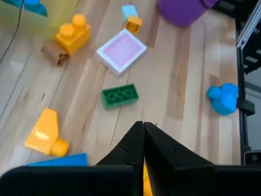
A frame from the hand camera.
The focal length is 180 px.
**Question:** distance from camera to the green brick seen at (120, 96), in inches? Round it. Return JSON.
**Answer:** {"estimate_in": 13}

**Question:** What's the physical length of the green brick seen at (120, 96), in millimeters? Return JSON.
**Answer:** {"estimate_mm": 69}

